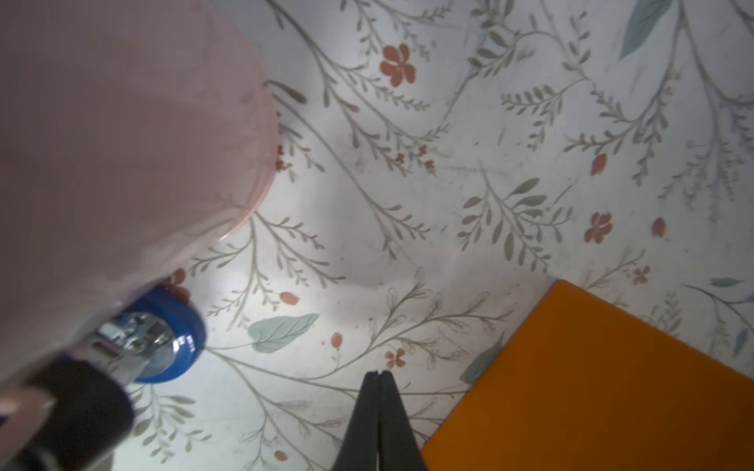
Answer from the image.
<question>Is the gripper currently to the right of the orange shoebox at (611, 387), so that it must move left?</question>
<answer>No.</answer>
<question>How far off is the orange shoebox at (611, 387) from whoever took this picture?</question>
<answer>10.2cm.</answer>
